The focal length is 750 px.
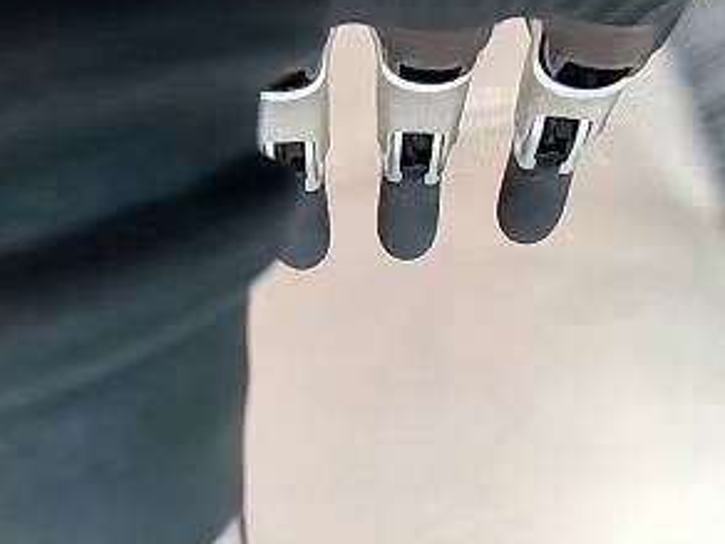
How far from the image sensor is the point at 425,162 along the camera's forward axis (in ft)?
0.552

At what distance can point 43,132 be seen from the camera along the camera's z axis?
52 millimetres

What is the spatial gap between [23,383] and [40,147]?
0.017 m

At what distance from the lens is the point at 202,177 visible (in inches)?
2.42

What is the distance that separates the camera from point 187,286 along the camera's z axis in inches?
2.38

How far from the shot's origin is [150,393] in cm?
6.1

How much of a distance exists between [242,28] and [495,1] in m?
0.038

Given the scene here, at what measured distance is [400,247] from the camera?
0.646ft

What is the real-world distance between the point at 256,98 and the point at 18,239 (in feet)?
0.075

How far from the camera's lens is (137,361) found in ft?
0.195

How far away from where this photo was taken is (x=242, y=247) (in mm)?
64

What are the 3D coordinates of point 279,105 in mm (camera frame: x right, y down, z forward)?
(-14, -29, 132)

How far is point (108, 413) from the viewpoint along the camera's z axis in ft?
0.195

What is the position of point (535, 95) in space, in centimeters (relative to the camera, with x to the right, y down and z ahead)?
(3.2, -3.2, 14.0)

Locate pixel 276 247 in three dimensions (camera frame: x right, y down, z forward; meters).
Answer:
(-0.008, -0.002, 0.067)

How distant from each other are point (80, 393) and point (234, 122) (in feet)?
0.082
